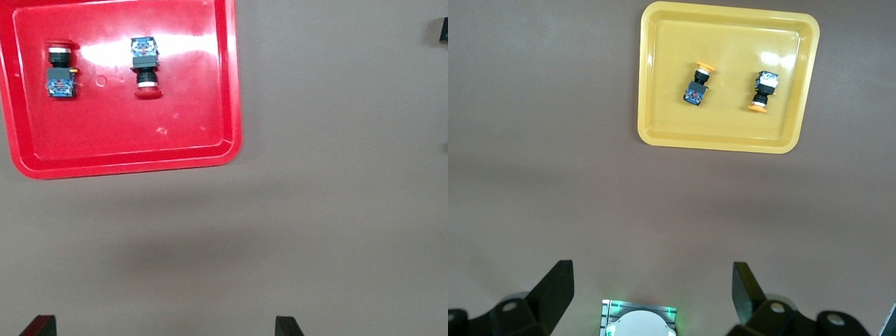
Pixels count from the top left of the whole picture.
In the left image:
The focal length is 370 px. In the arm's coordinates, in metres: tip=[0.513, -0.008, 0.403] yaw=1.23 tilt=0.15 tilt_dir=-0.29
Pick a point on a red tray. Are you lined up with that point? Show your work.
Red tray: at (14, 141)
Spot straight below the gripper: (180, 166)
Error right in the image ≈ -0.233 m
Error up in the image ≈ 0.041 m
Image right, in the arm's axes = (cos(yaw), sin(yaw)) = (cos(1.23), sin(1.23)) = (0.334, 0.942)
Image up, in the arm's axes = (-sin(yaw), cos(yaw)) = (-0.942, 0.334)
Move = error right * image right + error up * image up = -0.233 * (0.334, 0.942) + 0.041 * (-0.942, 0.334) = (-0.116, -0.206) m
Goal = tip + move = (0.513, -0.008) + (-0.116, -0.206) = (0.397, -0.214) m
Distance to move = sqrt((-0.116)^2 + (-0.206)^2) = 0.236 m
Lined up (within 0.02 m)? 0.236 >= 0.02, so no
